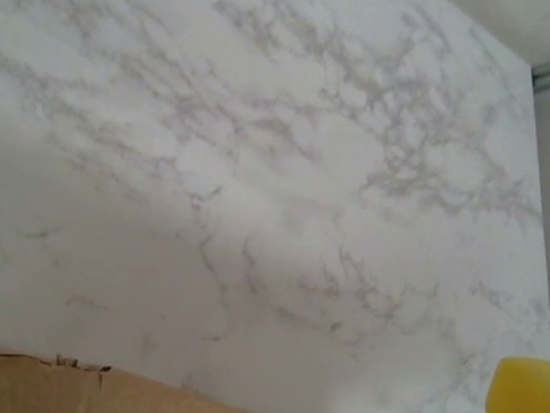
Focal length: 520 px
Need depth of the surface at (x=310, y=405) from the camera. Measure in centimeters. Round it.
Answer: About 38 centimeters
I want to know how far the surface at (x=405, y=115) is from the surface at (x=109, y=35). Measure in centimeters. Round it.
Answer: About 32 centimeters
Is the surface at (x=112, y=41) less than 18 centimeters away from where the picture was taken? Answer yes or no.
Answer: No
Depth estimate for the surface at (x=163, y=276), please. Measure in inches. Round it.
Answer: About 12 inches
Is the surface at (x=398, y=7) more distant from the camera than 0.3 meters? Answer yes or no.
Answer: Yes
